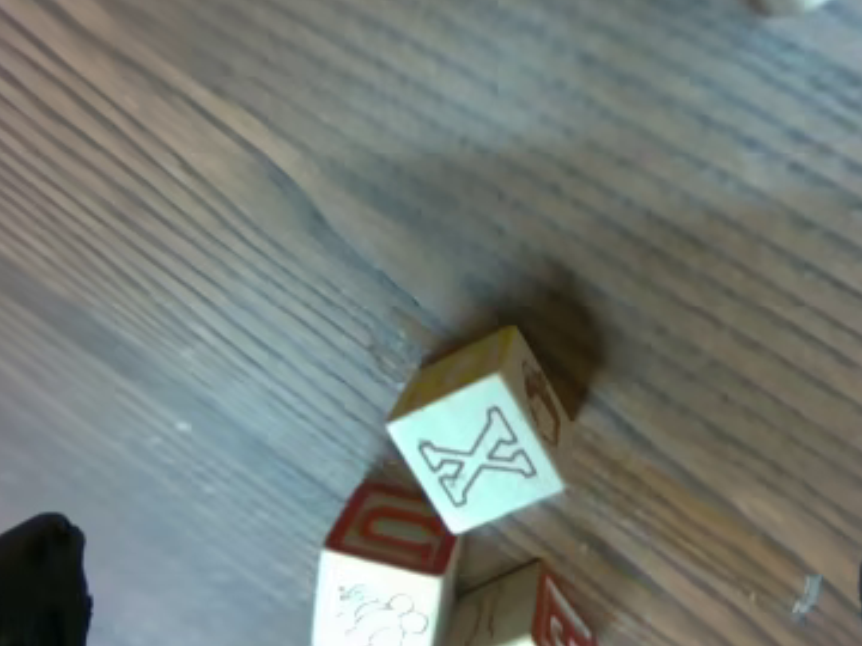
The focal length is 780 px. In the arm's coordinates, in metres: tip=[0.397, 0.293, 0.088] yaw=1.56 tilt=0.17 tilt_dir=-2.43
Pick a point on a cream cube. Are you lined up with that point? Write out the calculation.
Cream cube: pixel (480, 424)
Spot straight below the gripper: (537, 300)
Offset right in the image ≈ -0.010 m
Offset up in the image ≈ -0.018 m
Image right, in the arm's axes = (cos(yaw), sin(yaw)) = (cos(1.56), sin(1.56)) = (0.011, 1.000)
Image up, in the arm's axes = (-sin(yaw), cos(yaw)) = (-1.000, 0.011)
Move = offset right × image right + offset up × image up = -0.010 × (0.011, 1.000) + (-0.018) × (-1.000, 0.011) = (0.018, -0.010) m
Target = tip + move = (0.397, 0.293) + (0.018, -0.010) = (0.415, 0.283) m
Length of the move = √(0.018² + (-0.010)²) = 0.021 m
Lined up (within 0.02 m)? 0.021 ≥ 0.02, so no
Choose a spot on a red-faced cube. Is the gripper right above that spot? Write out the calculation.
Red-faced cube: pixel (389, 551)
Spot straight below the gripper: (537, 300)
Offset right in the image ≈ -0.032 m
Offset up in the image ≈ -0.055 m
Image right, in the arm's axes = (cos(yaw), sin(yaw)) = (cos(1.56), sin(1.56)) = (0.011, 1.000)
Image up, in the arm's axes = (-sin(yaw), cos(yaw)) = (-1.000, 0.011)
Move = offset right × image right + offset up × image up = -0.032 × (0.011, 1.000) + (-0.055) × (-1.000, 0.011) = (0.055, -0.033) m
Target = tip + move = (0.397, 0.293) + (0.055, -0.033) = (0.452, 0.260) m
Length of the move = √(0.055² + (-0.033)²) = 0.064 m
Lined up (within 0.02 m)? 0.064 ≥ 0.02, so no
